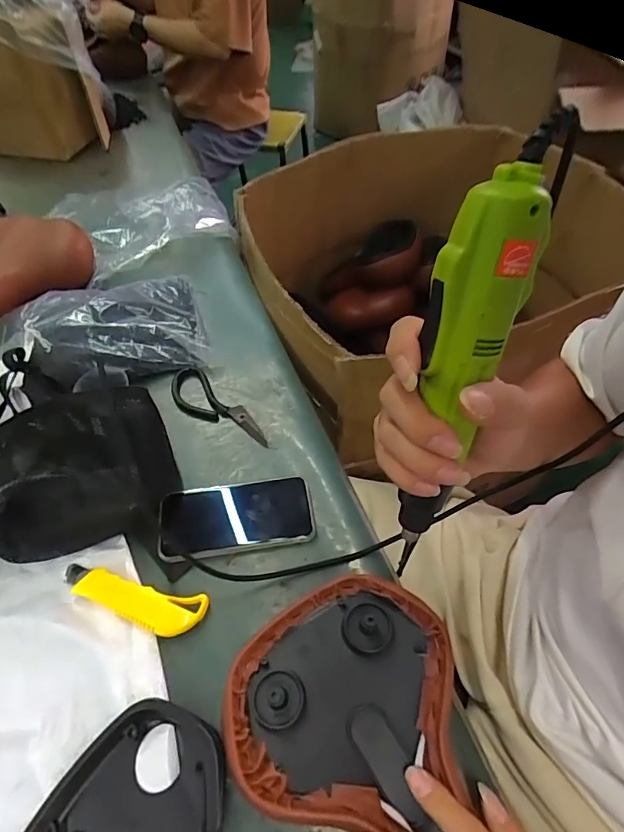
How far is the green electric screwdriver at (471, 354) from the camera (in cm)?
27.6
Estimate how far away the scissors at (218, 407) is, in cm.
58.4
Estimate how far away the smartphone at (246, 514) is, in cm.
49.9
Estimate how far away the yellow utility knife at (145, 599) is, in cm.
44.3
